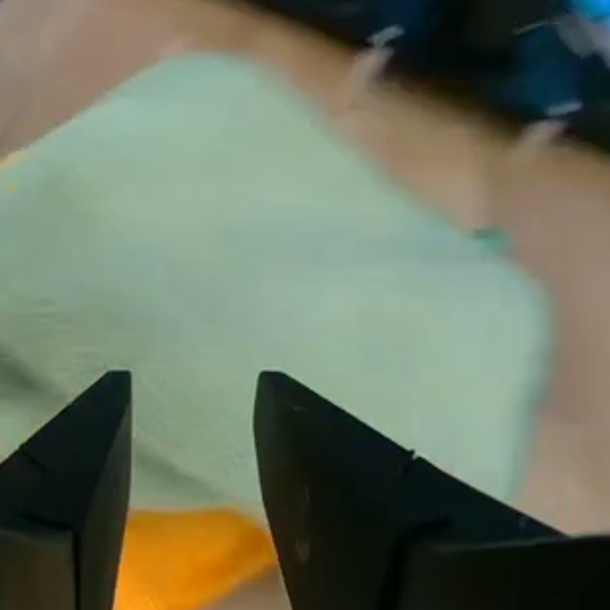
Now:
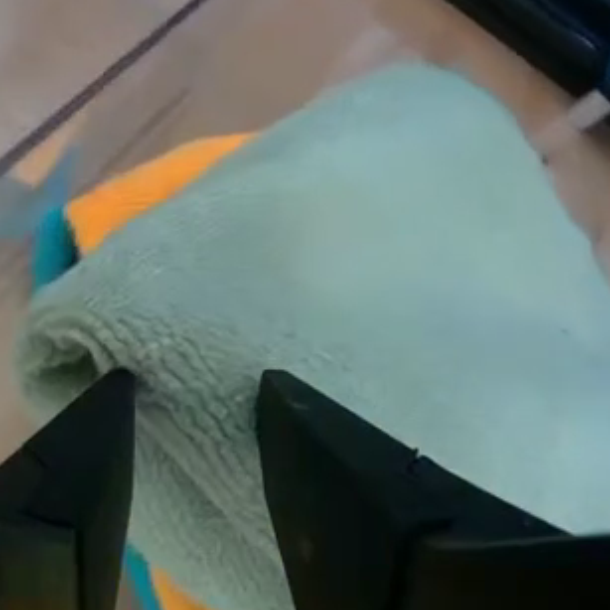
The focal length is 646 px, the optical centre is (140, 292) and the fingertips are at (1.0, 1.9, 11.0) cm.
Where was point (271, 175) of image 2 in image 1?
[70, 157]
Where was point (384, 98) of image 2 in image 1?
[161, 86]
